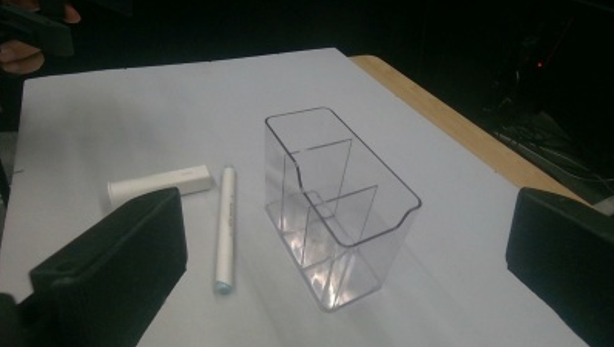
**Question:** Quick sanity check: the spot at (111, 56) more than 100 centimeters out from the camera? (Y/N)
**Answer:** N

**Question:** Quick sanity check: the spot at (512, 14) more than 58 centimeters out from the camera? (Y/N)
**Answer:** Y

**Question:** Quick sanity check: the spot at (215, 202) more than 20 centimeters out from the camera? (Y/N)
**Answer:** Y

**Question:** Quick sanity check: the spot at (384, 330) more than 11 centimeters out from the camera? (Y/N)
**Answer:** Y

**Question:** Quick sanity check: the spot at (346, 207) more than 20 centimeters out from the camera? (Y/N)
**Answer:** Y

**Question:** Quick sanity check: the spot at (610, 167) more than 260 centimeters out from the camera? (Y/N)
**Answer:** N

